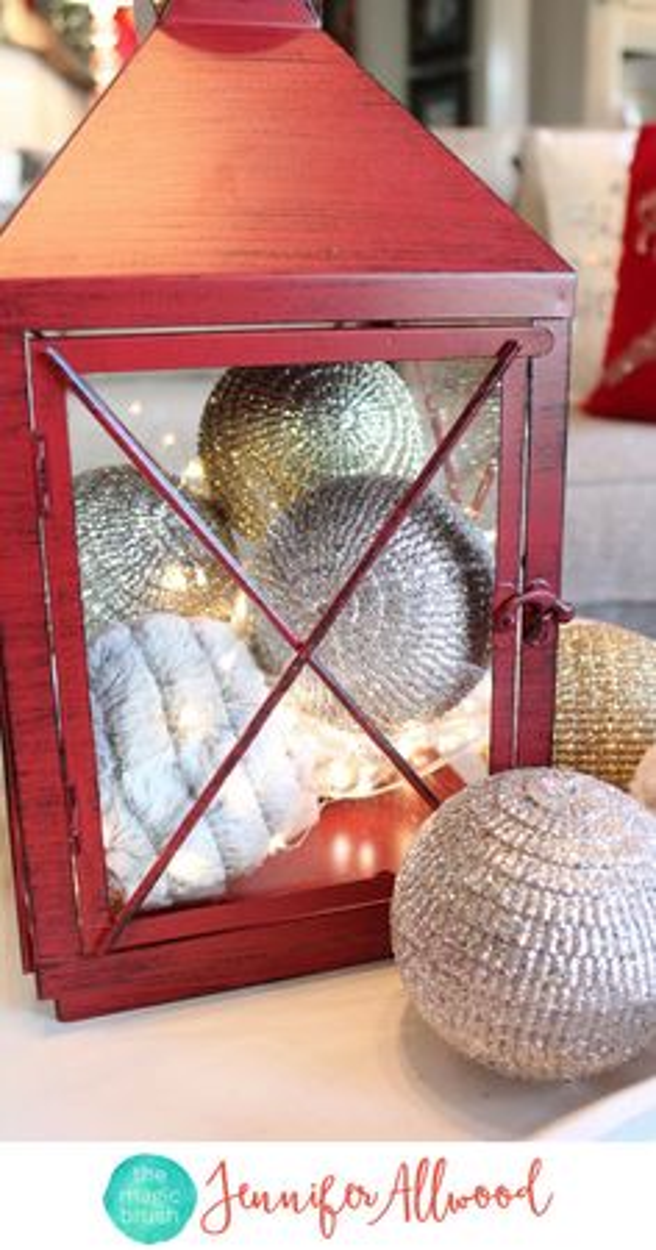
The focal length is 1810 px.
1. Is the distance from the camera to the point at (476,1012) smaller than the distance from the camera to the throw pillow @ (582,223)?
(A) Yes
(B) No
A
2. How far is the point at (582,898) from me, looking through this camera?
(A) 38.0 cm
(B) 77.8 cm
B
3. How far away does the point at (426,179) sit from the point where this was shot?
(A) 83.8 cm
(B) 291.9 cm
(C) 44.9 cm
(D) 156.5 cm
A
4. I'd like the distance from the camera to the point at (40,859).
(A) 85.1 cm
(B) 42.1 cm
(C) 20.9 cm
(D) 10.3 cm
A
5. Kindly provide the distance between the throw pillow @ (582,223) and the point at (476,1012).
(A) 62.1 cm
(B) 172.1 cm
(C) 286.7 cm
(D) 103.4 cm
B
